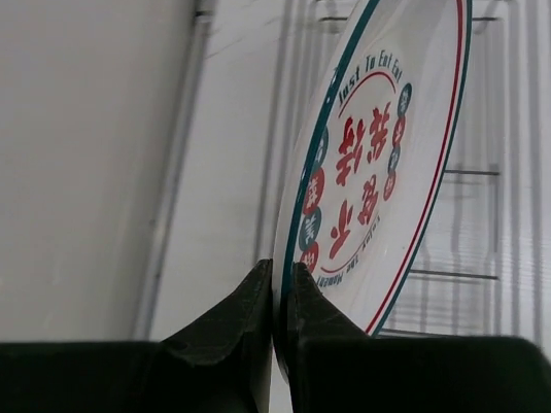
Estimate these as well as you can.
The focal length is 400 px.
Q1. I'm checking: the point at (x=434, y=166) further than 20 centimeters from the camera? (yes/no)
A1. yes

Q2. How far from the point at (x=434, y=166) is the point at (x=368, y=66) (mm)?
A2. 123 millimeters

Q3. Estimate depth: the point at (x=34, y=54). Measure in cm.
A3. 33 centimeters

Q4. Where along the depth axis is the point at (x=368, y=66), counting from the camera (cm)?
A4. 16 centimeters

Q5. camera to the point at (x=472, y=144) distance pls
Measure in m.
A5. 0.44 meters

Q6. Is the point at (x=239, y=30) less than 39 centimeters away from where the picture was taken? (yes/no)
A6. no

